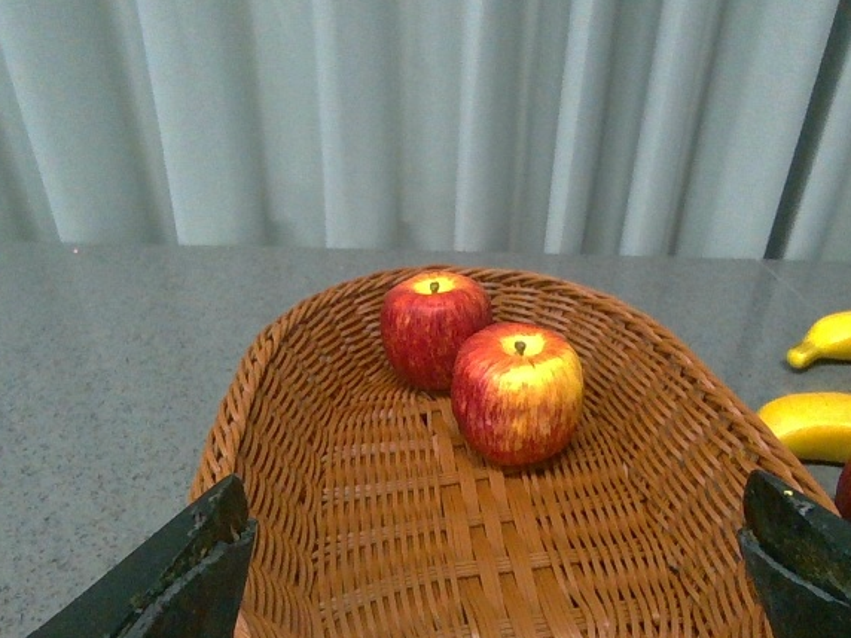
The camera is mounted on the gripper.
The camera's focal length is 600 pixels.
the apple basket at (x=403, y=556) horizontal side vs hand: left
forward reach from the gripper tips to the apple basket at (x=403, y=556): 10.8 cm
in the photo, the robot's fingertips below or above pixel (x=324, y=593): above
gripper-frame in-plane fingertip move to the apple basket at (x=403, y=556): 2.1 cm left / 14.1 cm down
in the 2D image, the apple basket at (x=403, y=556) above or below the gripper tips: below
